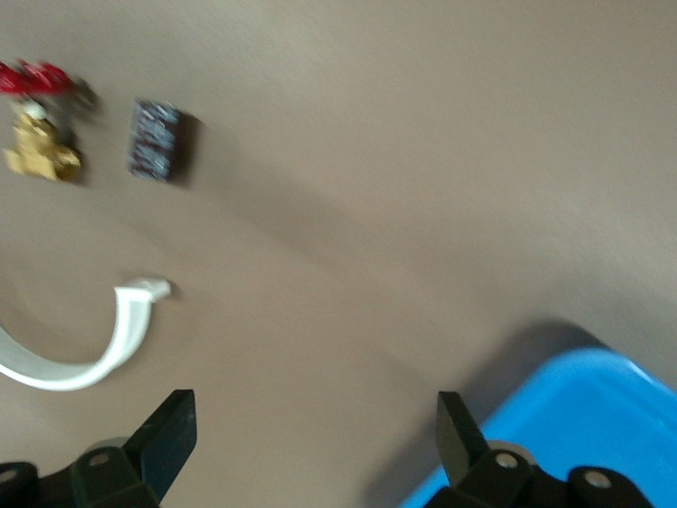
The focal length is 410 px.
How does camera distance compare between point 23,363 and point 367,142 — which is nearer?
point 367,142

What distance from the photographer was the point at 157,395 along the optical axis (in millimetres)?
333

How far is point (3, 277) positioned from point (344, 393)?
0.288 meters

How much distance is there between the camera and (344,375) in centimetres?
30.3

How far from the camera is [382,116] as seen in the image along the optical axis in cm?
25.5

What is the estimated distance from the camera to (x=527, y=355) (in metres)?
0.278

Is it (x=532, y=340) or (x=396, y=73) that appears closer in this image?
(x=396, y=73)

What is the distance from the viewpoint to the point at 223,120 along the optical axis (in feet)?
0.888

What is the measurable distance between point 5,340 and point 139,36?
0.268 meters

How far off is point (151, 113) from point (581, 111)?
0.257 metres

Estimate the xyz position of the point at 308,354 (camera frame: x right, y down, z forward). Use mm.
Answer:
(-25, 71, 303)

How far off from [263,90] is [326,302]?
0.482ft

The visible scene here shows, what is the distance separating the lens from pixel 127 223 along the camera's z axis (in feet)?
0.982

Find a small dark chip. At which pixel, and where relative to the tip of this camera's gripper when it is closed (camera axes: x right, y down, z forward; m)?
(157,139), offset (-0.104, -0.136, 0.088)

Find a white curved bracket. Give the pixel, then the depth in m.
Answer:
(129,327), 0.297 m

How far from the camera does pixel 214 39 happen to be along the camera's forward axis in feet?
0.850

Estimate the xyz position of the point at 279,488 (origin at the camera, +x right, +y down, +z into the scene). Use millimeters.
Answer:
(-52, 191, 338)

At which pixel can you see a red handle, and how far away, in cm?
(38, 79), 24.9 cm

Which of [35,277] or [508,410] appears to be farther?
[35,277]

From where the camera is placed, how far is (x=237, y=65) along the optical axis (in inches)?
10.26
